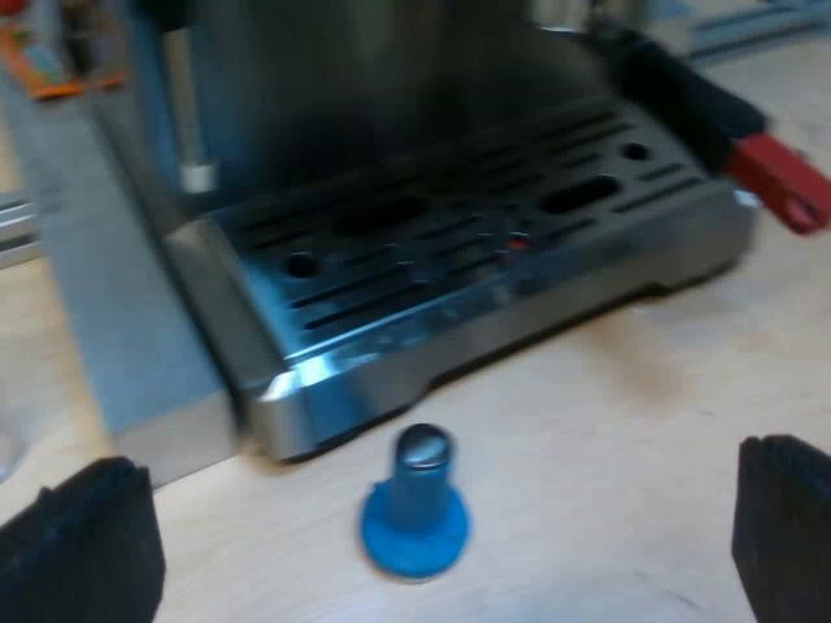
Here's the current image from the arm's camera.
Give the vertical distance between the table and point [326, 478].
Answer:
about 0 mm
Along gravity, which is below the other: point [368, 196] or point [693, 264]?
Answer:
point [693, 264]
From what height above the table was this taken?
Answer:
about 332 mm
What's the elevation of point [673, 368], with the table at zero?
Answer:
about 0 mm
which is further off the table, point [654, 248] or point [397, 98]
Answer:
point [397, 98]
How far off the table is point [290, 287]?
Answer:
about 57 mm
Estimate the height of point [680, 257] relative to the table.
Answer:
about 36 mm
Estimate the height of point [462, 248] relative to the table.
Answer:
about 56 mm
